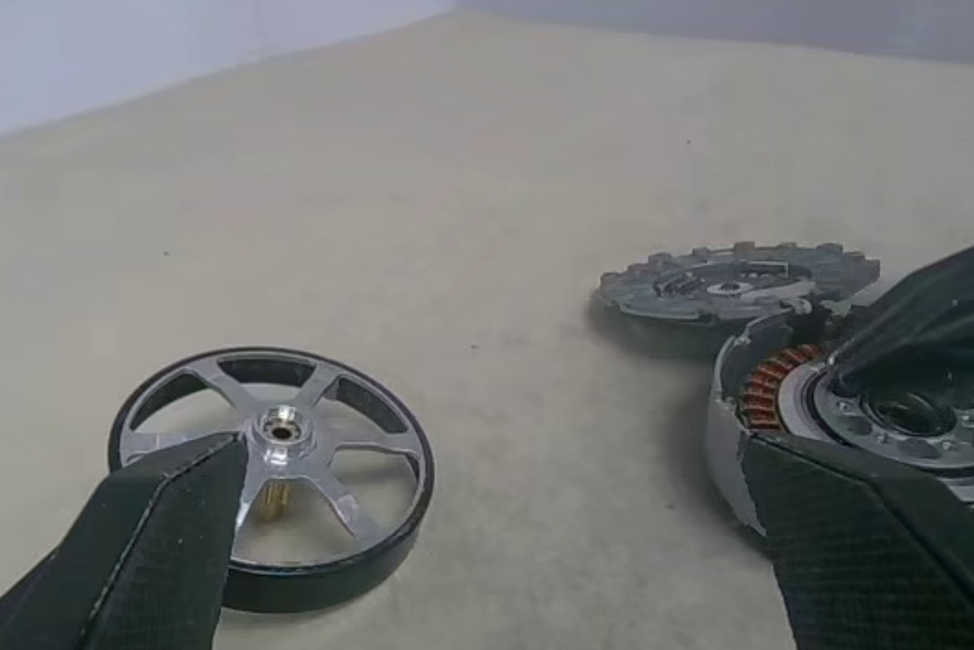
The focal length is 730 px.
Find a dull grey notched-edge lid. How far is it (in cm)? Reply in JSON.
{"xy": [741, 282], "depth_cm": 26.9}
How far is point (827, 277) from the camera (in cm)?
26.4
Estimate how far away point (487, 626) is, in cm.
18.0
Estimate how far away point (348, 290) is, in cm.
32.1
